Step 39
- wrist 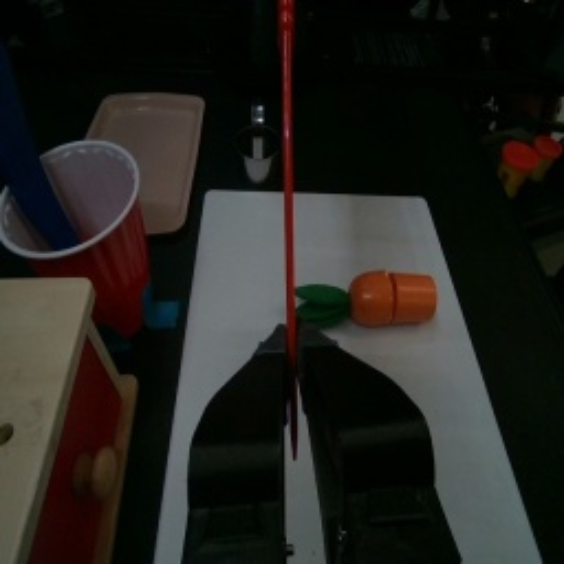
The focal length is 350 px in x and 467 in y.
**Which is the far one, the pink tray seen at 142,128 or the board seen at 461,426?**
the pink tray

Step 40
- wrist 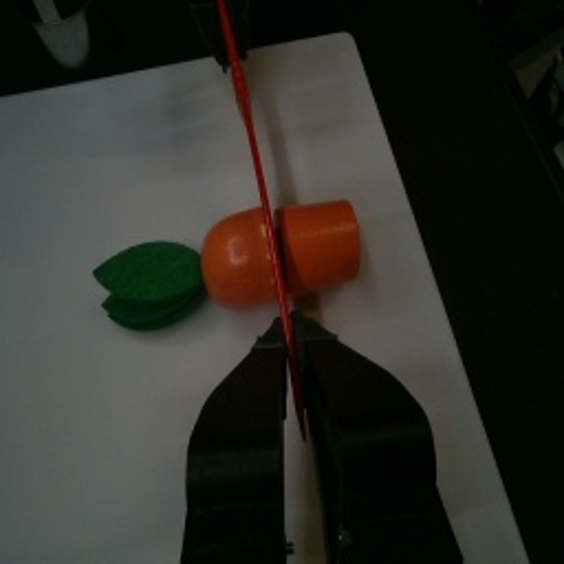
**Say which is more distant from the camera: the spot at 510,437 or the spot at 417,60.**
the spot at 417,60

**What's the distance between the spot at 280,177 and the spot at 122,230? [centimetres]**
10.1 centimetres

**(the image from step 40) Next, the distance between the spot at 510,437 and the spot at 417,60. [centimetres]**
20.3 centimetres

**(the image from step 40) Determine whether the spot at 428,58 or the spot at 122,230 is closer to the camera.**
the spot at 122,230

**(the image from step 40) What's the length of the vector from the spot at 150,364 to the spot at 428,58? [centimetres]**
25.2 centimetres

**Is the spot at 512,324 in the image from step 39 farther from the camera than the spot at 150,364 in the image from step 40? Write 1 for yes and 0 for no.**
1

